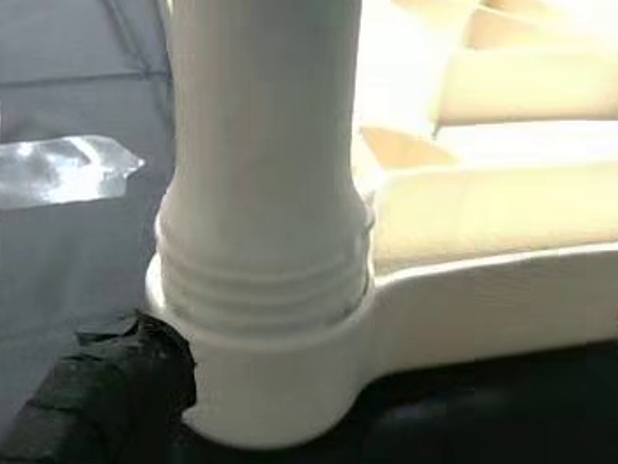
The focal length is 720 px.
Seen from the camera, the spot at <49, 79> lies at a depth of 38 cm.
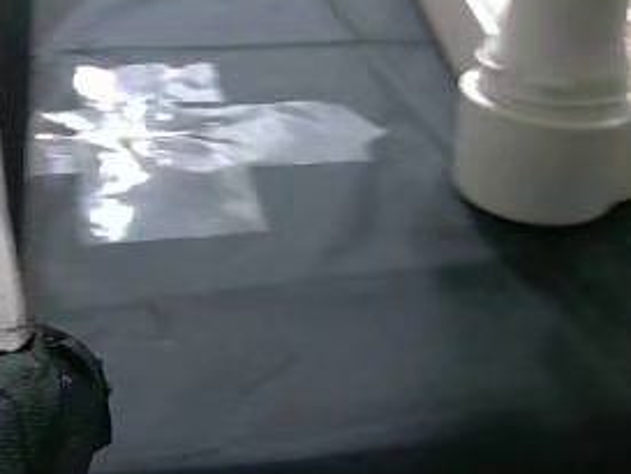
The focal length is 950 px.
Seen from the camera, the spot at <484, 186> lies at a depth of 30 cm.
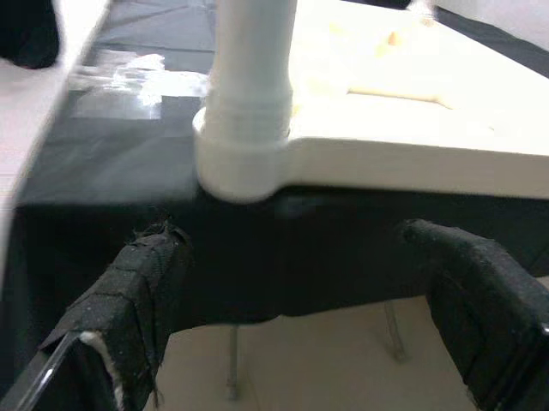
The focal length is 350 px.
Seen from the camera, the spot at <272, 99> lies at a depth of 19 cm.
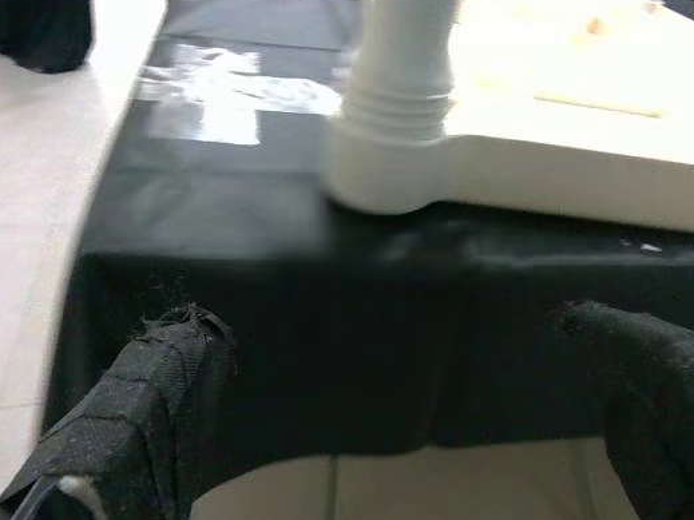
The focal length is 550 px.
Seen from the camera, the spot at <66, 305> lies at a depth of 20 cm.
